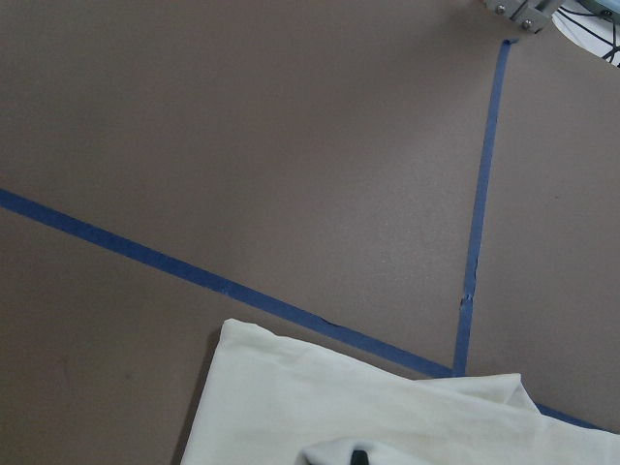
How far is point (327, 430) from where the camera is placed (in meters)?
0.262

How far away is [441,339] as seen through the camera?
314 millimetres

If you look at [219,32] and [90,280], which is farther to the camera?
[219,32]

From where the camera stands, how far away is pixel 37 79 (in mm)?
296

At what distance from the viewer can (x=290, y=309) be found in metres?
0.289

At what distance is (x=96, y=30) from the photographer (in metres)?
0.324

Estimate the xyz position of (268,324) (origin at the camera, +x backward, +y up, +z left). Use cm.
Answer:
(-28.2, -5.6, 2.6)

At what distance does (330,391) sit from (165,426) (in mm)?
95

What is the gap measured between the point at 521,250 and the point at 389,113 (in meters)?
0.155

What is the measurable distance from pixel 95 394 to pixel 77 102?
18.8 centimetres

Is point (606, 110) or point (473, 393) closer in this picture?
point (473, 393)

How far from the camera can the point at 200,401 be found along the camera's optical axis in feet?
0.827

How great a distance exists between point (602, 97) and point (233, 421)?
48.6 cm

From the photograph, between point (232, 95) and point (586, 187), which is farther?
point (586, 187)

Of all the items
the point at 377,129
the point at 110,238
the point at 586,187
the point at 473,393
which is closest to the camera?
the point at 110,238

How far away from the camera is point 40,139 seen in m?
0.282

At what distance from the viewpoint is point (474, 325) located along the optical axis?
32.6 centimetres

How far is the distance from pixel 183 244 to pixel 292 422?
0.413 ft

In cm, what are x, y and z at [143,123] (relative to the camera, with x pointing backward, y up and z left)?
(-30.8, 7.6, 11.4)

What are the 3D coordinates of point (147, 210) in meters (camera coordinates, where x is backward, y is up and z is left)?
(-0.285, 0.015, 0.103)

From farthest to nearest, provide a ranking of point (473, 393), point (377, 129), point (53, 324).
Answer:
point (377, 129) → point (473, 393) → point (53, 324)

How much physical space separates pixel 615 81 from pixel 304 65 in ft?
1.191

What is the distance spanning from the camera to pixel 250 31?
0.366 m
